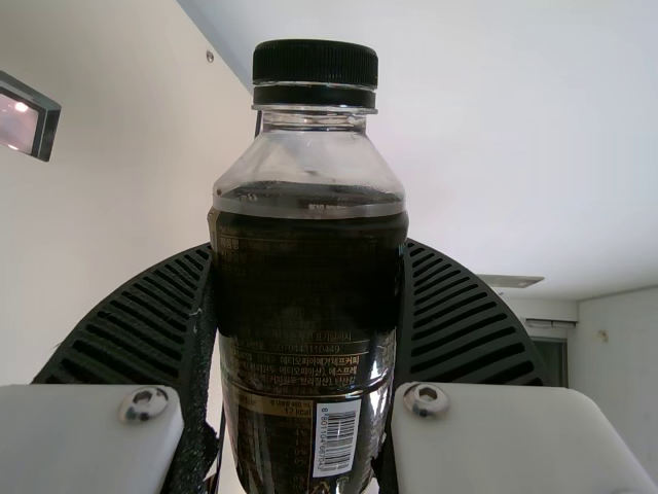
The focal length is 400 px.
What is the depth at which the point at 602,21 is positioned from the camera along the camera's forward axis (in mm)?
524

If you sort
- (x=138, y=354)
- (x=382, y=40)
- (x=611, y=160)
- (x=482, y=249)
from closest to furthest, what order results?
(x=138, y=354)
(x=382, y=40)
(x=611, y=160)
(x=482, y=249)

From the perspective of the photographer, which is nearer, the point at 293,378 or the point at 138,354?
the point at 138,354

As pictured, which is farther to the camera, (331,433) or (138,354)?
(331,433)

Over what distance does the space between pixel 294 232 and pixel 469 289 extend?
4.7 centimetres

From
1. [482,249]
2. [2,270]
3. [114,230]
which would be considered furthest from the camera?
[482,249]

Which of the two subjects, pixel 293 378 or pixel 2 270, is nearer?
pixel 293 378

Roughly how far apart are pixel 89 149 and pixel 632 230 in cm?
130.2

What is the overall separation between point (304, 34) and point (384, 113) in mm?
220

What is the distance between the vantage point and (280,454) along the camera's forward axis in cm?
11.7

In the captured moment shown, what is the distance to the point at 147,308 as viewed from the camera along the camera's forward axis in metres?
0.097

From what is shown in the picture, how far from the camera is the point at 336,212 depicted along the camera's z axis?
100mm

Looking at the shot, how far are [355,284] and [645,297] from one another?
83.39 inches

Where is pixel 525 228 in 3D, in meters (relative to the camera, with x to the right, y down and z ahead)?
(0.593, -0.035, 1.201)

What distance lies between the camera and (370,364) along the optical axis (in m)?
0.114

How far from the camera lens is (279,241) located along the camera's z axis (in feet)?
0.329

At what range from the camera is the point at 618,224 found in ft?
3.583

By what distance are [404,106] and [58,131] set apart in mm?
554

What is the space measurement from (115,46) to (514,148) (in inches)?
28.47

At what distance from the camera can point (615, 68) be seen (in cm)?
59.1

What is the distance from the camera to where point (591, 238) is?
3.923ft

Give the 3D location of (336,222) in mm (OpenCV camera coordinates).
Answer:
(2, -4, 100)

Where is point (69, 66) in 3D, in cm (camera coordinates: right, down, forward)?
(-24.2, -16.2, 37.0)
